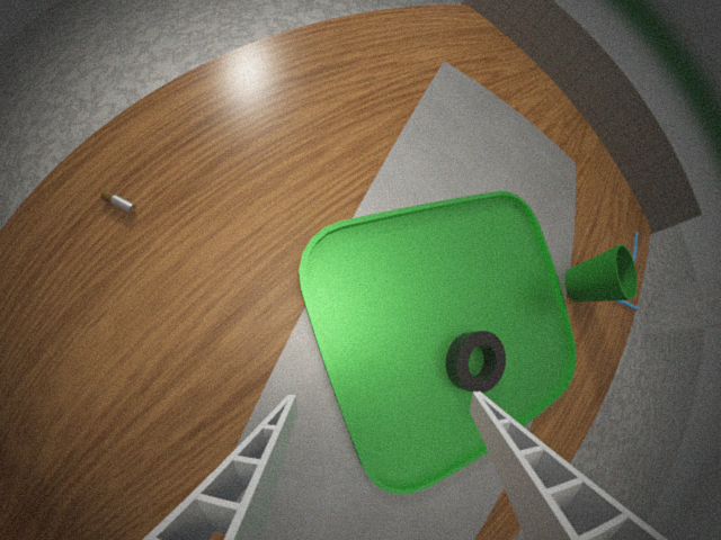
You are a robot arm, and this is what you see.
I want to know how far pixel x=273, y=42 is from the camera. (in inches) Leave out the unit.
11.4

I want to know how far pixel x=624, y=369 is from the camera. (in inches) Leave out the unit.
55.1

I want to know how far the cup at x=603, y=277 is from the camera. (in inches) Leave out the unit.
9.9

